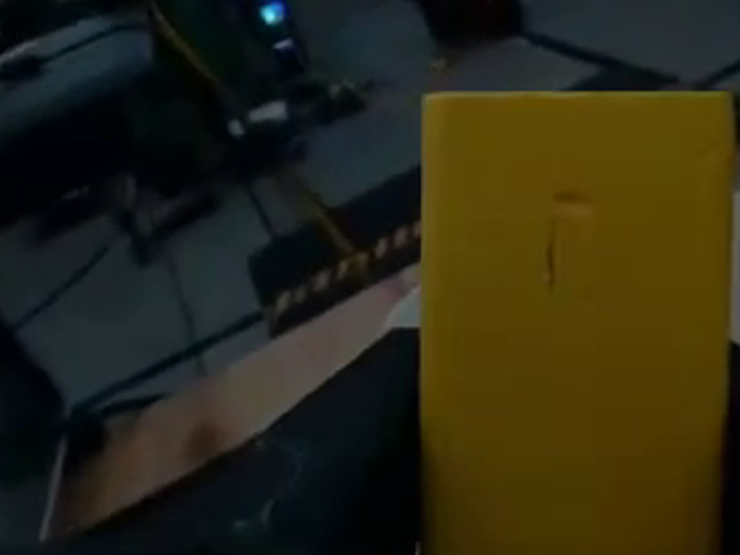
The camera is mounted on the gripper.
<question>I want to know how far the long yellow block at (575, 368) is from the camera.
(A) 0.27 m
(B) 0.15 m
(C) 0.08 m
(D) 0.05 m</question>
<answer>C</answer>
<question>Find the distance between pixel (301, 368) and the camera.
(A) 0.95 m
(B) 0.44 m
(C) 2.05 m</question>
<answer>B</answer>
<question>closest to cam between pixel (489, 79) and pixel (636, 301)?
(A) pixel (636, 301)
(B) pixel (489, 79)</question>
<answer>A</answer>
